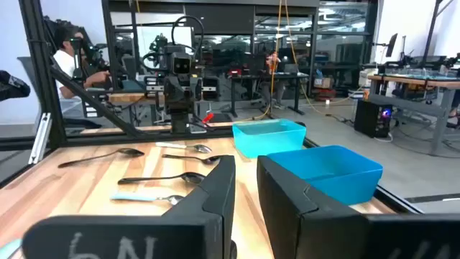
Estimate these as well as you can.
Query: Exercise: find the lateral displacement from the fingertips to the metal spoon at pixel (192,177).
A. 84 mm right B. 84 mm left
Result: B
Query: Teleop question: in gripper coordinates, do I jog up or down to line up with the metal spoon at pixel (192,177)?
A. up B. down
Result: B
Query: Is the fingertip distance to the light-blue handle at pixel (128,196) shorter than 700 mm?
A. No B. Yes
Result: B
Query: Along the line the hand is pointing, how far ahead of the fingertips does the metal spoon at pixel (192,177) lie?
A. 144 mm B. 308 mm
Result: B
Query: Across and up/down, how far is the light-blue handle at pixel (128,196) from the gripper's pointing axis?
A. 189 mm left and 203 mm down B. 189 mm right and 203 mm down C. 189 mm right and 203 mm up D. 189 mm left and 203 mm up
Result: A
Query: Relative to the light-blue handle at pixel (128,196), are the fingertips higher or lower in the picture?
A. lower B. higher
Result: B
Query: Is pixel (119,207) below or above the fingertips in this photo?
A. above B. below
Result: B
